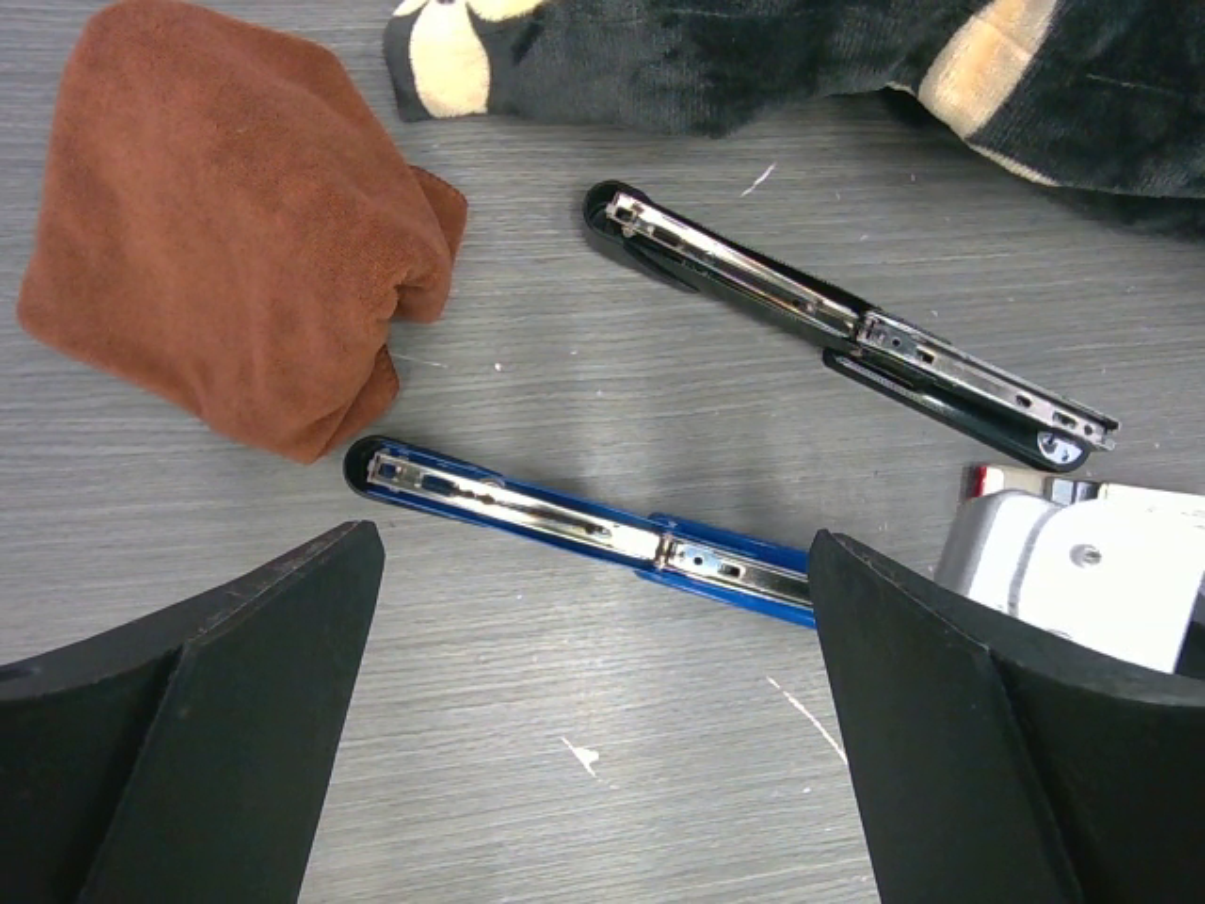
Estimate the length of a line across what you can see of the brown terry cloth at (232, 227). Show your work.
Physical size ≈ 15.0 cm
Edge pixels: (47, 165), (445, 298)
Apparent size = √((445 - 47)² + (298 - 165)²) = 420 px
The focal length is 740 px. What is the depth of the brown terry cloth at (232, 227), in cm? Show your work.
Distance from the camera = focal length · physical size / apparent size = 740 · 15.0 / 420 = 26.4 cm
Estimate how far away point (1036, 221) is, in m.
0.388
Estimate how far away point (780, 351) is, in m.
0.366
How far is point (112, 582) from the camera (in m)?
0.319
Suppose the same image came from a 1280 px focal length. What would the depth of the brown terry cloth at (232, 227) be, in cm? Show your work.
Distance from the camera = focal length · physical size / apparent size = 1280 · 15.0 / 420 = 45.7 cm
